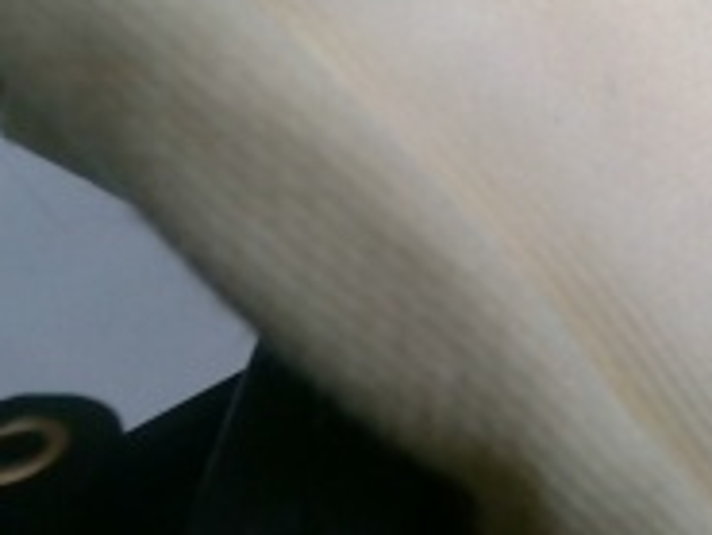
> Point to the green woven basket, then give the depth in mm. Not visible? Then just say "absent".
absent
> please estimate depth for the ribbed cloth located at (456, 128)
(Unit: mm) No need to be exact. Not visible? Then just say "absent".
It's roughly 59 mm from the lens.
